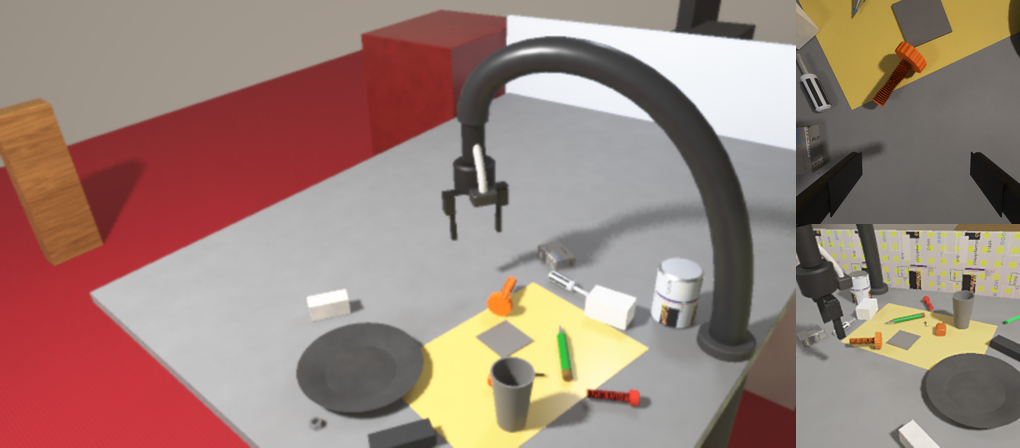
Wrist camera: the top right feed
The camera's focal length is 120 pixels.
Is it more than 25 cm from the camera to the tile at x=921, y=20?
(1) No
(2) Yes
1
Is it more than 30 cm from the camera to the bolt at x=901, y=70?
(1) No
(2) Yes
1
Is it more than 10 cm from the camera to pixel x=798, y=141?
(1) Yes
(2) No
1
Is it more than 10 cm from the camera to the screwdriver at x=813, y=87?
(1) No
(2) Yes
2
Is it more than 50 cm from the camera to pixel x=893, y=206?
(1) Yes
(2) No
2
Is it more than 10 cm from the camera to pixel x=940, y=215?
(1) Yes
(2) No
1
